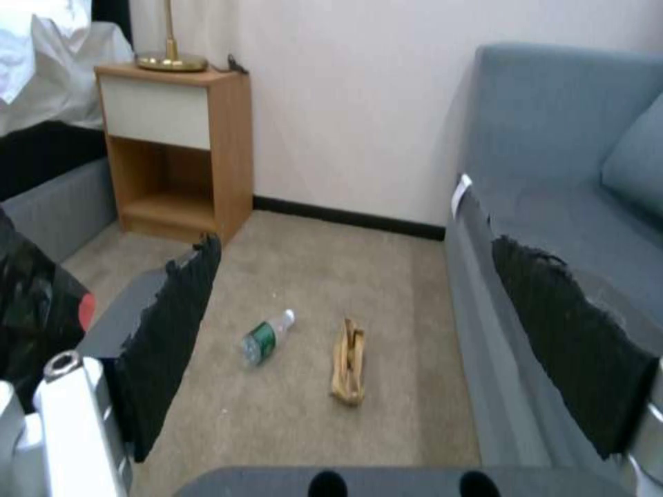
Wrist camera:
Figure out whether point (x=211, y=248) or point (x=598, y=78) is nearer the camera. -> point (x=211, y=248)
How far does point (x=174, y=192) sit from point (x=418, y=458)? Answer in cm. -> 118.6
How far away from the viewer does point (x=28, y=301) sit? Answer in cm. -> 33.2
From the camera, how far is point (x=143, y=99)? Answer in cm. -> 107.3
